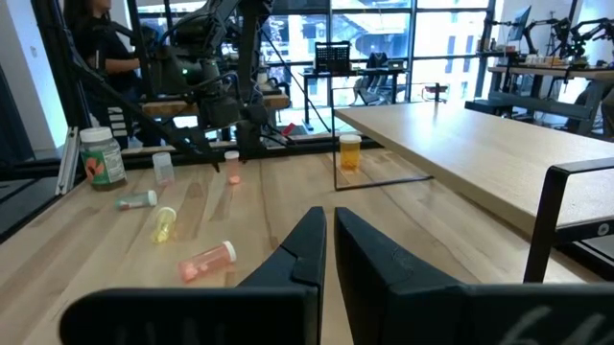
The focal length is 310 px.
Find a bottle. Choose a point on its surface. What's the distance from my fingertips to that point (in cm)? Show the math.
Where the fingertips would meet: at (335, 222), depth ≈ 10.9 cm
Bottle: at (218, 257), depth ≈ 36.6 cm
Ahead = object depth − fingertip depth = 36.6 − 10.9 = 25.7 cm
Right of the fingertips ≈ -11.3 cm
Down from the fingertips ≈ 8.6 cm
Distance = √(ahead² + right² + down²) = √(25.7² + (-11.3)² + 8.6²) = 29.4 cm
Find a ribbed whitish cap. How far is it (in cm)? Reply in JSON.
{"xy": [348, 138], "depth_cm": 64.6}
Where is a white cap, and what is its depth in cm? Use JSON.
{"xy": [97, 134], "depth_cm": 56.6}
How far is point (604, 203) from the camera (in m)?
0.183
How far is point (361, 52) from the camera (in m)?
4.166
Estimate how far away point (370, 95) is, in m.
4.550
